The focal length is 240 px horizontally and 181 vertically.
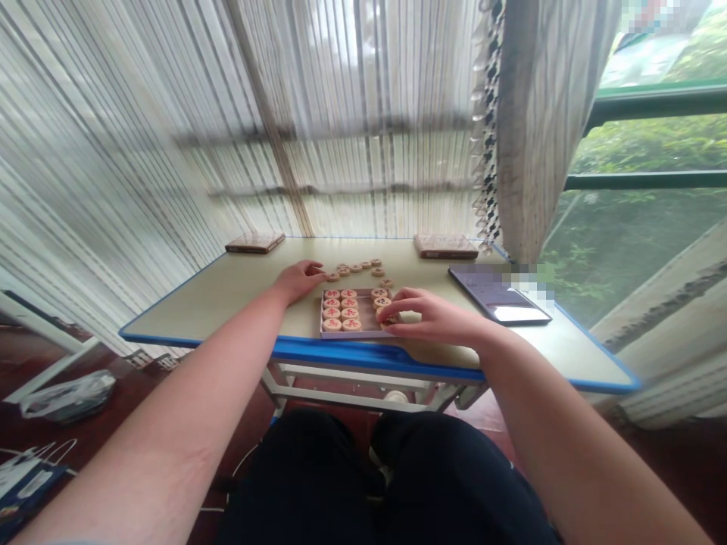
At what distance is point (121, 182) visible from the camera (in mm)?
435

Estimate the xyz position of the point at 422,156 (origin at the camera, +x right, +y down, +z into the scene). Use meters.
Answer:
(0.109, -0.301, 0.481)

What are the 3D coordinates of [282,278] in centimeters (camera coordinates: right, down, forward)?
(-13.5, 1.3, 37.2)

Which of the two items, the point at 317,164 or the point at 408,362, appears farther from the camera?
the point at 317,164

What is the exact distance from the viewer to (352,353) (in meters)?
0.312

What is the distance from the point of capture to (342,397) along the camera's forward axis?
2.487ft

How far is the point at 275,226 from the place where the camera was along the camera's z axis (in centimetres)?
64.0

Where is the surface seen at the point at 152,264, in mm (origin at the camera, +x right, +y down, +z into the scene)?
(-625, -31, 607)

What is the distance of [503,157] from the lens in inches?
15.58

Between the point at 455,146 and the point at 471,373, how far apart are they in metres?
0.506

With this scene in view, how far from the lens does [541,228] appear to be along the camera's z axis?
1.474ft

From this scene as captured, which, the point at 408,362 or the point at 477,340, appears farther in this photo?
the point at 408,362

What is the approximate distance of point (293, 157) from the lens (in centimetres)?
48.8

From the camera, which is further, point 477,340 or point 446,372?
point 446,372

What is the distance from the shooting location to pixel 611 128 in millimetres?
2795

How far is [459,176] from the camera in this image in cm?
52.3

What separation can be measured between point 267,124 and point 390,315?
0.516 metres

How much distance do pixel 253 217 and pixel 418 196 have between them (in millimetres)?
430

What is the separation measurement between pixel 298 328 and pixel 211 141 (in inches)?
20.93

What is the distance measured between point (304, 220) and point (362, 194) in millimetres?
183

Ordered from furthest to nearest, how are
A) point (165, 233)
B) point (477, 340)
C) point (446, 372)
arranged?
1. point (165, 233)
2. point (446, 372)
3. point (477, 340)

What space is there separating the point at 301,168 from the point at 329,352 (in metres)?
0.501

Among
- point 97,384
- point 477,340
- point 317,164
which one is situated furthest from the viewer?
point 97,384
